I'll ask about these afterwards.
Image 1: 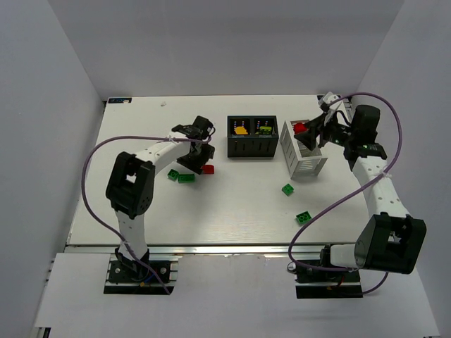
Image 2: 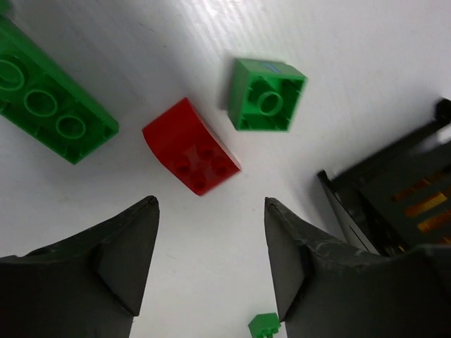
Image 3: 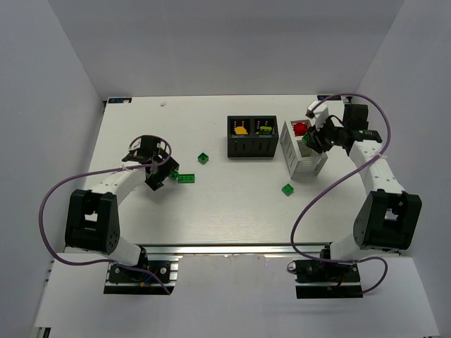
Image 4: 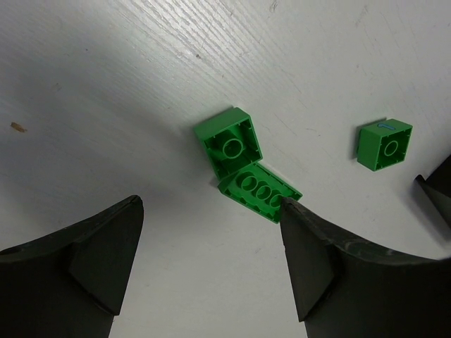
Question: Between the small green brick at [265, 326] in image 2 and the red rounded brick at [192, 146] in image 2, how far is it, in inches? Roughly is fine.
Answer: That's roughly 13 inches.

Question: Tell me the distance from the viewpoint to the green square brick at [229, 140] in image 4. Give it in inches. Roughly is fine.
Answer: Somewhere near 6 inches.

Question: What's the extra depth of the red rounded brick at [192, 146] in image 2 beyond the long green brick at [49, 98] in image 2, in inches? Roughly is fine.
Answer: Close to 1 inch.

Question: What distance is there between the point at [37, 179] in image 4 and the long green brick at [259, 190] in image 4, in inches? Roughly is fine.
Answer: I'd say 6 inches.

